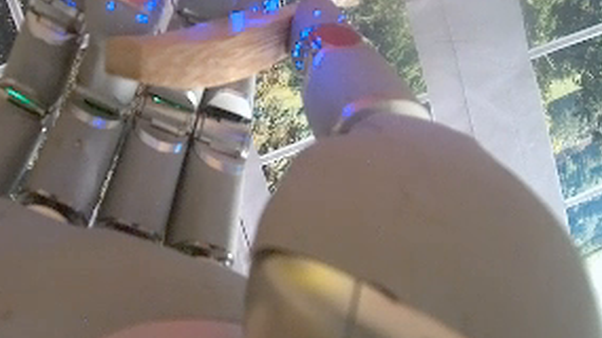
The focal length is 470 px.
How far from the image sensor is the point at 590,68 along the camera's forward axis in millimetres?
723

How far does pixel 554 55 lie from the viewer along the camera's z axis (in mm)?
701

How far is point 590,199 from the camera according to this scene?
2.501 feet

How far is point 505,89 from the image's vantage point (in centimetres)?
68.6

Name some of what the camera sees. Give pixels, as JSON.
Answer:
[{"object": "toothbrush handle", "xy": [222, 47]}]

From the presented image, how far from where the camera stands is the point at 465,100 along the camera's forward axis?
0.670m

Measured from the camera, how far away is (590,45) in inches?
28.21

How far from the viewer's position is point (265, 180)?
605 mm
